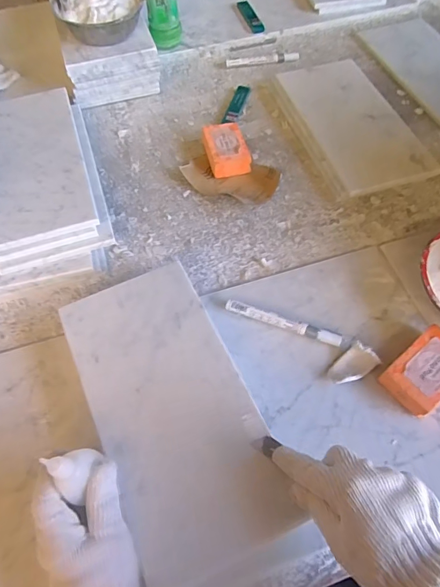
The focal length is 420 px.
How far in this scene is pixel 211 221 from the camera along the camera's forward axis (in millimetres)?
618

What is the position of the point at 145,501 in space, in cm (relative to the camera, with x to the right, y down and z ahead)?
(-6.7, 18.6, 37.5)

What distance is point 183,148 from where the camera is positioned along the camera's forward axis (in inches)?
27.68

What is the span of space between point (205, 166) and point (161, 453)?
45.2cm

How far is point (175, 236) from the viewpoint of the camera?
23.86 inches

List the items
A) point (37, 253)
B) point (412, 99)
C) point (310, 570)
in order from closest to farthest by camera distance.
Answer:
point (310, 570)
point (37, 253)
point (412, 99)

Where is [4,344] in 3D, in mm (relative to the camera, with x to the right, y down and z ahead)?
(-272, 64, 528)

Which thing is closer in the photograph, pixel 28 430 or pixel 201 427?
pixel 201 427

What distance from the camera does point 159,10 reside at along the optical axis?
2.564 ft

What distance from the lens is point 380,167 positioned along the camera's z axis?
2.063ft

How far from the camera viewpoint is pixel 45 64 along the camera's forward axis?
31.41 inches

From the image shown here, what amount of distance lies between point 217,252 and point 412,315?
0.873ft

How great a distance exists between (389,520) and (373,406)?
16.6 cm

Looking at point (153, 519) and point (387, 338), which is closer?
point (153, 519)

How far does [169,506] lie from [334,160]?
0.530 m

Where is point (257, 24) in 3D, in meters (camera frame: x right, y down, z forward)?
(0.079, -0.566, 0.883)

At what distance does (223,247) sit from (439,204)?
1.084 ft

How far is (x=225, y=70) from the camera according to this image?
817mm

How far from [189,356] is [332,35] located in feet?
2.587

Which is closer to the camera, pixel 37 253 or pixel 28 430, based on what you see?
pixel 28 430

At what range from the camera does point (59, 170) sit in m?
0.597

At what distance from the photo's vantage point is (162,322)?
0.463 m

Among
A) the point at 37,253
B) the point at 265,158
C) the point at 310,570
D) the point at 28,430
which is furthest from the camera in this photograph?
the point at 265,158
